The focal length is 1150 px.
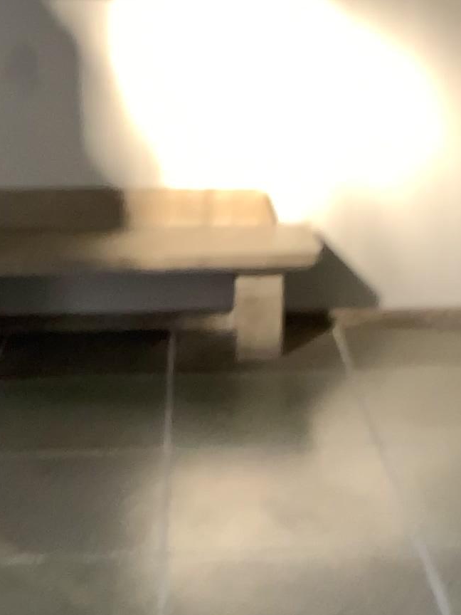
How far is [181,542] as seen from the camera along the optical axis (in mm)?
3121

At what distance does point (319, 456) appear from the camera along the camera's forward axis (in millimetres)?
3637

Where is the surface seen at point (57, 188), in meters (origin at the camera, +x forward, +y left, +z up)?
(4.74, 0.70, 0.48)

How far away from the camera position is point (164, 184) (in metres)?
4.76

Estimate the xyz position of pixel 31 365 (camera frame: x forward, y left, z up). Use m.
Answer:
(4.49, 0.77, -0.23)

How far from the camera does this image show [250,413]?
13.1ft

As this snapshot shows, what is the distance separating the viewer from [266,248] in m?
4.44

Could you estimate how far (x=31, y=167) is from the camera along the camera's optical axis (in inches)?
186

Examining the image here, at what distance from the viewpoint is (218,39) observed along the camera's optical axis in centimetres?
461

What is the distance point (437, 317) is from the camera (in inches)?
195

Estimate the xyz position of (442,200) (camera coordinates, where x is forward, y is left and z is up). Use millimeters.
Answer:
(4805, -883, 446)

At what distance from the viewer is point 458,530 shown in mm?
3141

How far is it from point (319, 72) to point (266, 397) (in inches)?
54.7
